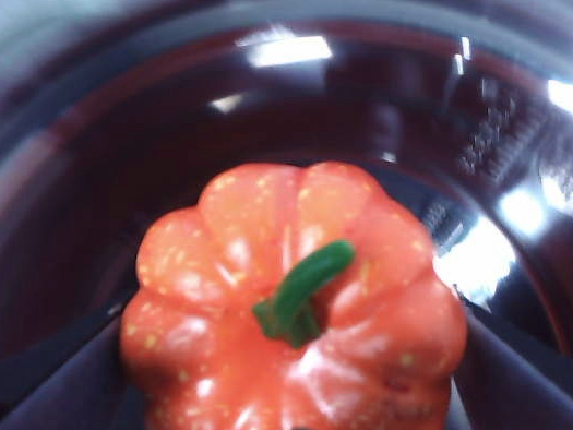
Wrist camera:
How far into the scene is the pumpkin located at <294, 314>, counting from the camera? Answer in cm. 9.1 cm.
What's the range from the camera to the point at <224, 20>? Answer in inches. 7.2 in.
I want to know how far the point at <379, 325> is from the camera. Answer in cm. 9.8 cm.
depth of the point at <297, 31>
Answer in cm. 18.4 cm.
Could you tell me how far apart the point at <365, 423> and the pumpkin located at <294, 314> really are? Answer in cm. 2.5 cm.
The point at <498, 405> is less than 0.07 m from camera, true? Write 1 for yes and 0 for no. 0
